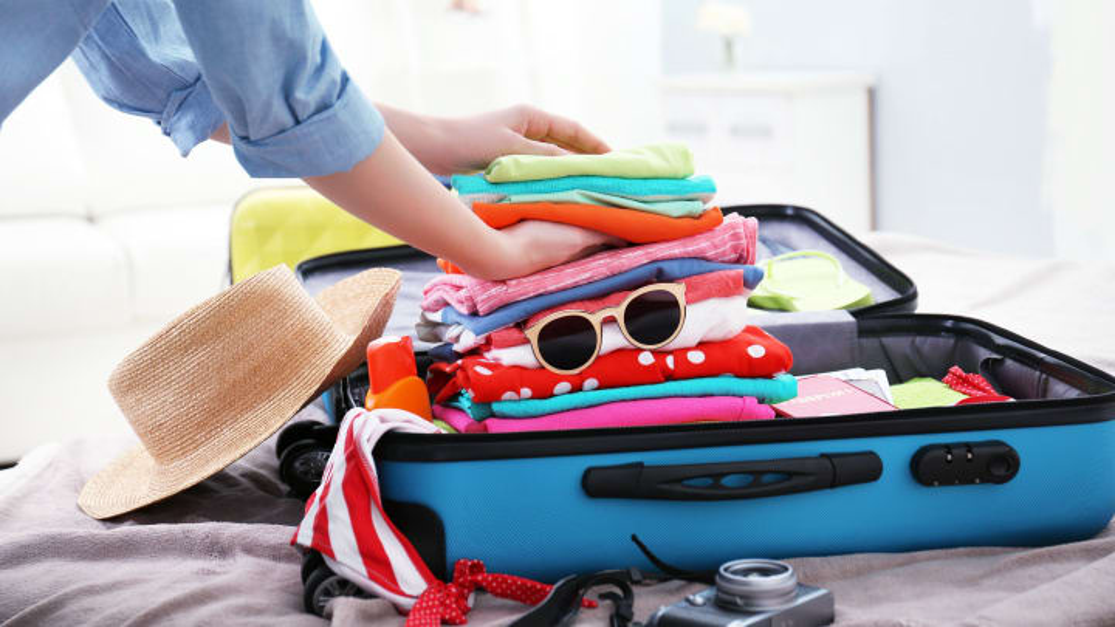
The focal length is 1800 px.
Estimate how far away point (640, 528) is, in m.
1.34
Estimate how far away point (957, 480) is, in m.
1.35
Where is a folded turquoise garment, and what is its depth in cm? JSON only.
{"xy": [631, 394], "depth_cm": 141.0}
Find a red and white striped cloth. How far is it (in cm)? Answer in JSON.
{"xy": [592, 270], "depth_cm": 142.9}
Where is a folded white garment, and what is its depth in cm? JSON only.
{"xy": [691, 332], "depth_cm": 142.6}
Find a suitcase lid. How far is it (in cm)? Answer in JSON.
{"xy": [770, 228], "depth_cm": 224.1}
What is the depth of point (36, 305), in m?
2.88
